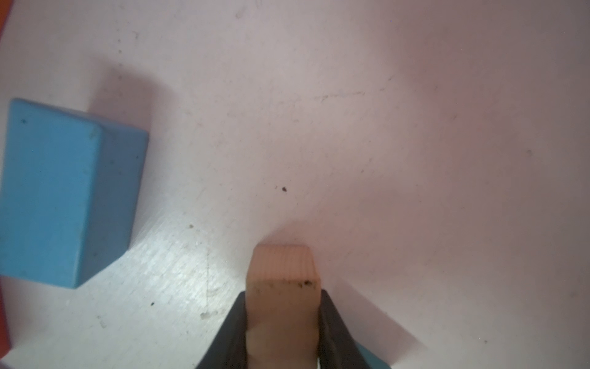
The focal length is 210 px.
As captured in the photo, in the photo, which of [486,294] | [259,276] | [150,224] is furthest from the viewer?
[486,294]

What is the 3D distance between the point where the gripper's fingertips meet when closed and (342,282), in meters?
0.04

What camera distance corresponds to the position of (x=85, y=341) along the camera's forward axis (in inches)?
4.17

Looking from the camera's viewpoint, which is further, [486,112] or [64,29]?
[486,112]

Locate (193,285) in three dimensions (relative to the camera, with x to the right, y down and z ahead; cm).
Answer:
(-4.8, 4.9, 10.8)

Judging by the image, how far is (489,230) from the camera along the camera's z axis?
0.12 meters

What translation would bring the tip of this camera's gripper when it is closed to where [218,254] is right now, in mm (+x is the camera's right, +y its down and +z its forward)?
(-36, -17, 11)

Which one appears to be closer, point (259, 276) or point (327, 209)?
point (259, 276)

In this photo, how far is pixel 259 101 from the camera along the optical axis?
0.316 feet

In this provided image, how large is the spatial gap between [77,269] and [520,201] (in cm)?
21.3

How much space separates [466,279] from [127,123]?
0.635 feet

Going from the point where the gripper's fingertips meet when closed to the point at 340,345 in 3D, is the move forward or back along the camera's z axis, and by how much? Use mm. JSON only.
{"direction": "back", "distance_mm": 32}

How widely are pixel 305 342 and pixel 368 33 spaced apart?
128 millimetres

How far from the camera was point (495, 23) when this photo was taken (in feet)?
0.34

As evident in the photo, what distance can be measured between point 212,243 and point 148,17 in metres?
0.10

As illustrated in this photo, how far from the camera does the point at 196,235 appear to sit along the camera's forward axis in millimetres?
103

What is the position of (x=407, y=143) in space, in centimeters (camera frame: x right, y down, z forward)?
(6.2, -1.9, 10.5)

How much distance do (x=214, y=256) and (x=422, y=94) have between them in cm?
13.0

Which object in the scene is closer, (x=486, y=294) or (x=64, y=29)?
(x=64, y=29)

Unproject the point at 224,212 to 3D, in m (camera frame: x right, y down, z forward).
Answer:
(-0.030, 0.013, 0.103)

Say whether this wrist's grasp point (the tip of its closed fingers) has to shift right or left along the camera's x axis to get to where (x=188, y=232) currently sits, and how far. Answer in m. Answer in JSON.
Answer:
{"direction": "left", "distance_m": 0.049}

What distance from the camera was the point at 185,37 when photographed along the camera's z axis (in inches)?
3.51

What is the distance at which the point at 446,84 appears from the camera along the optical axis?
0.339ft

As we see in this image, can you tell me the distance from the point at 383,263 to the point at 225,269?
8.7cm

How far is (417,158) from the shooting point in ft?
0.35

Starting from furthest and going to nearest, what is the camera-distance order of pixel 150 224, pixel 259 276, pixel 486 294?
1. pixel 486 294
2. pixel 150 224
3. pixel 259 276

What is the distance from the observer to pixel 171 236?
102 millimetres
